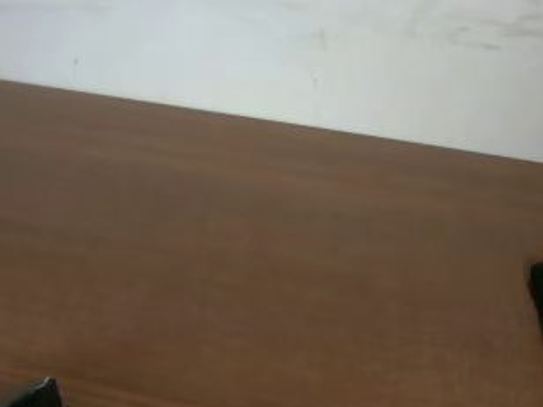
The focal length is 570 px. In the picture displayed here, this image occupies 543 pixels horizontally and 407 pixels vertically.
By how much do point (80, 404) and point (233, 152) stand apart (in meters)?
0.310

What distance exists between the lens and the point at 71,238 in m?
0.432

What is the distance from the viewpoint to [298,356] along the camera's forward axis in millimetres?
341

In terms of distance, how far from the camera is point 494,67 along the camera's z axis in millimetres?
562

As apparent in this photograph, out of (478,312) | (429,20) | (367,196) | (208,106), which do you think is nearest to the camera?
(478,312)

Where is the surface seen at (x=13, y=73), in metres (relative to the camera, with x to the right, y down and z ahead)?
(-0.292, -0.149, 0.685)

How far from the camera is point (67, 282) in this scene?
1.276ft

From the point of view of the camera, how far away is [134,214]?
1.523 feet

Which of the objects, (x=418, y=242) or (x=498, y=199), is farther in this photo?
(x=498, y=199)

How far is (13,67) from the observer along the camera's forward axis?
0.681 m

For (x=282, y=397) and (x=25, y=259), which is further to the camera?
(x=25, y=259)

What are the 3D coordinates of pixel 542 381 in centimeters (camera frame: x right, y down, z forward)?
(16.3, 10.8, 32.9)

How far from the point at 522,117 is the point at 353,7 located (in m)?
0.212

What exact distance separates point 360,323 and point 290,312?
0.046m

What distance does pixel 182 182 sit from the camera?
51.4 centimetres

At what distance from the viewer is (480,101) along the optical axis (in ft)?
1.911

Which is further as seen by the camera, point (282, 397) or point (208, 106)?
point (208, 106)

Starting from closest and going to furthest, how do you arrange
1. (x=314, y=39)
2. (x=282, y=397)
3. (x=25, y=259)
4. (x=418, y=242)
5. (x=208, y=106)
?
1. (x=282, y=397)
2. (x=25, y=259)
3. (x=418, y=242)
4. (x=314, y=39)
5. (x=208, y=106)

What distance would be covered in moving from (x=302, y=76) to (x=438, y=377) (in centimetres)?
37.6

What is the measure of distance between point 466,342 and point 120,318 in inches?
8.54

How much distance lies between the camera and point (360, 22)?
0.571 metres

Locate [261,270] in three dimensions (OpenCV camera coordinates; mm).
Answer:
(-6, 48, 412)

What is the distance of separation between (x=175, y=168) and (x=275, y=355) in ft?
0.799
